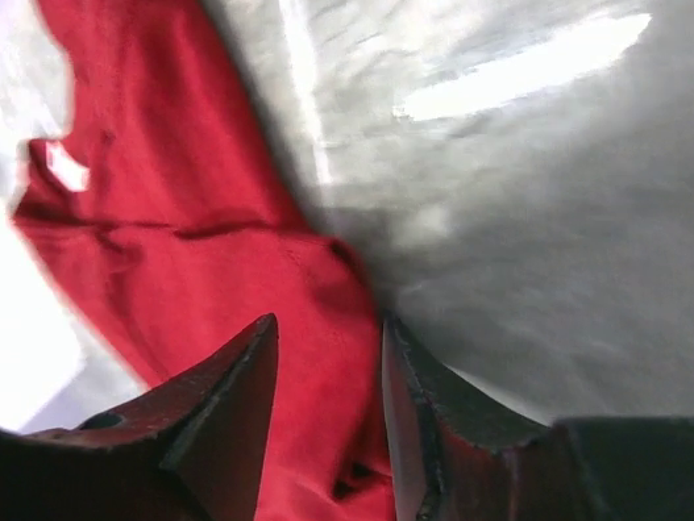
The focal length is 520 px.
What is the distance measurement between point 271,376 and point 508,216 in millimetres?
74

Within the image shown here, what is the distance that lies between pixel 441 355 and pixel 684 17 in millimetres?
94

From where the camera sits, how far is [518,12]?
0.088 metres

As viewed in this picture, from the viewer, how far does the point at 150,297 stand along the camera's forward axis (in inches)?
9.86

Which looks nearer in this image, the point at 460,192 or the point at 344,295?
the point at 460,192

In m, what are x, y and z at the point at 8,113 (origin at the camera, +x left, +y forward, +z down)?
(0.217, 0.329, -0.094)

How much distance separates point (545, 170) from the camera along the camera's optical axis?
9.8 centimetres

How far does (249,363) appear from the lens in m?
0.110

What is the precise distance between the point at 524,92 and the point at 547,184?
1.8cm

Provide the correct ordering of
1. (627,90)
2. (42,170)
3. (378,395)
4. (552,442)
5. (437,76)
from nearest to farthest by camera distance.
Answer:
1. (552,442)
2. (627,90)
3. (437,76)
4. (378,395)
5. (42,170)

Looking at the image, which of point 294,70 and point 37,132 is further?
point 37,132

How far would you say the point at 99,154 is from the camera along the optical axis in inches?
8.91

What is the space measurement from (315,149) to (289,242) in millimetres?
28

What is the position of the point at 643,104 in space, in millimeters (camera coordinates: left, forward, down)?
(-47, 81, -25)

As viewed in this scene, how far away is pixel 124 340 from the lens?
273 millimetres

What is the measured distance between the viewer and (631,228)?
0.299ft

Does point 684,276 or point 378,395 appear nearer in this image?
point 684,276

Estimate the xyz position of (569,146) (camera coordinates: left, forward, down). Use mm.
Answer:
(-40, 93, -20)

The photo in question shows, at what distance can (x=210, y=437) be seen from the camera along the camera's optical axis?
0.080 meters

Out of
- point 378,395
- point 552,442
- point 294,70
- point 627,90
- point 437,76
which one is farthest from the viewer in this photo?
point 378,395

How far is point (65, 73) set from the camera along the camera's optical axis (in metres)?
0.236

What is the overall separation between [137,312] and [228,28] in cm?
16.6

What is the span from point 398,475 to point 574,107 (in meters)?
0.080
